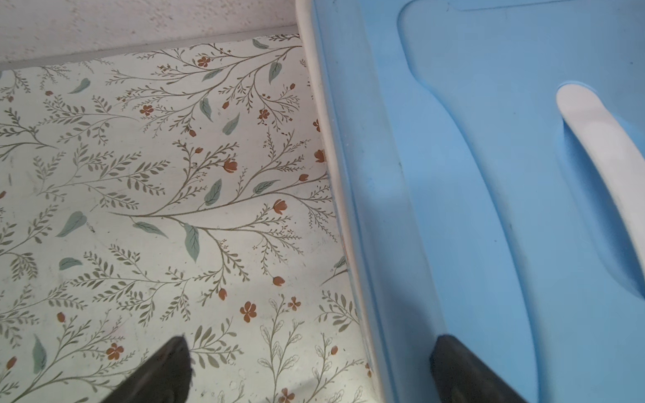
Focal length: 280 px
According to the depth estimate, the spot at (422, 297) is 0.109 m from the camera.
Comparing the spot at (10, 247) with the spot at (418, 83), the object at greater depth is the spot at (10, 247).
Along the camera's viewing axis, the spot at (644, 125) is 0.147 m out.
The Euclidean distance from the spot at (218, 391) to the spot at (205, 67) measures 0.347 m.
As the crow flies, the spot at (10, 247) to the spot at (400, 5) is 0.416 m.
